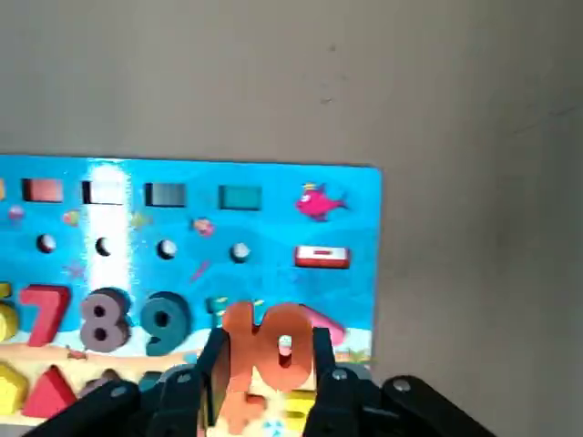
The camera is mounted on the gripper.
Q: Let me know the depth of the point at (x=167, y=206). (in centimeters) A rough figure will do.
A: 21
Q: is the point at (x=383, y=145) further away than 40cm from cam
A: no
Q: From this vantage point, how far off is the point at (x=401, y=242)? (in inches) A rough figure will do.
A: 8
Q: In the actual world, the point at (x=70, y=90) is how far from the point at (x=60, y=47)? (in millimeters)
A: 25
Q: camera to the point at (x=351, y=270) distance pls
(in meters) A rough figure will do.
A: 0.21
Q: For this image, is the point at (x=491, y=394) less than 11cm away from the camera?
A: no
